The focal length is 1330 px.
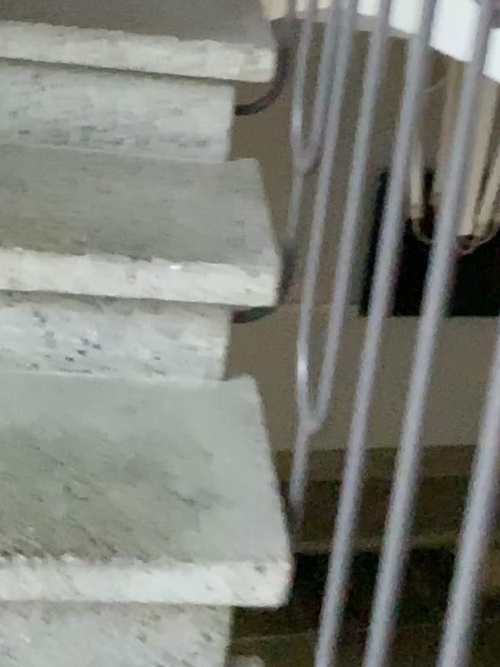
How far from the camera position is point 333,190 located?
1.19m

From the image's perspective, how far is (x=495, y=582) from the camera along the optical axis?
77 cm

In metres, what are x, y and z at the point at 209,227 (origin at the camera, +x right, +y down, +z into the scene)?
(-0.05, -0.12, 1.50)

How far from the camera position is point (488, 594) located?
0.78 meters

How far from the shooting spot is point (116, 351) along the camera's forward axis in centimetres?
147

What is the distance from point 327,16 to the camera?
1.29 metres

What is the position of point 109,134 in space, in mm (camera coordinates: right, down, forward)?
(-175, -247, 1646)

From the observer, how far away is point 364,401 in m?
1.06

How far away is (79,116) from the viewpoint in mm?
1640

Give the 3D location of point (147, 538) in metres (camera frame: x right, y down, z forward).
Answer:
(-0.09, 0.19, 1.24)

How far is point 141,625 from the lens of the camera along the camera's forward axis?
1298 millimetres

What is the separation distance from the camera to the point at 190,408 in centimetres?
145
